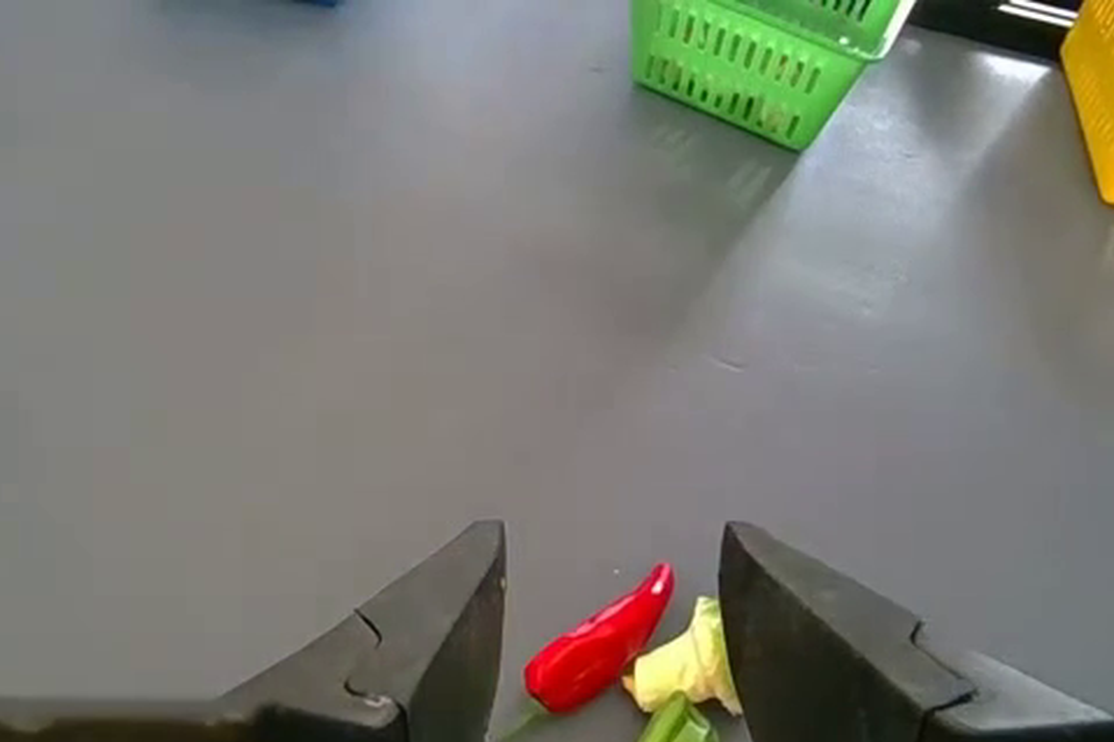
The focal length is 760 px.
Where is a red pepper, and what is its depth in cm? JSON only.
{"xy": [598, 645], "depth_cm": 18.5}
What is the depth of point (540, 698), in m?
0.180
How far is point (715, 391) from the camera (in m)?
0.254
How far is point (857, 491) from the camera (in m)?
0.239
